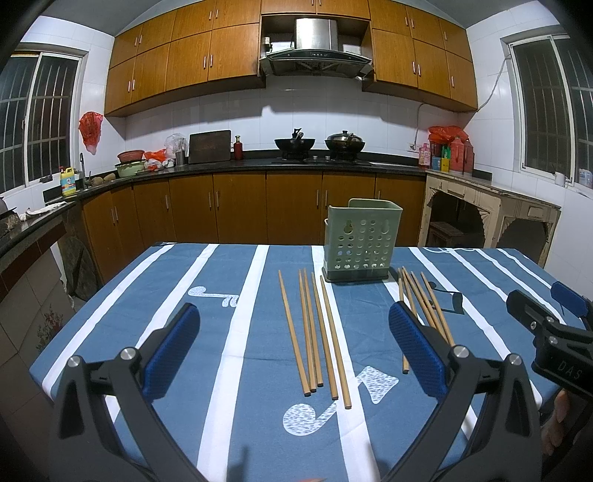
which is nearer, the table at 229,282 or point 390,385 point 390,385
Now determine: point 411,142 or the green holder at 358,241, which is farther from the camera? point 411,142
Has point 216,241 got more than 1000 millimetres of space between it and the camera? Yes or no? yes
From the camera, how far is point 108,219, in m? ~1.195 metres
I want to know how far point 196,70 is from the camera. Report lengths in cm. ~130.5 centimetres
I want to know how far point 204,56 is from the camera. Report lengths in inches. ~49.4 inches
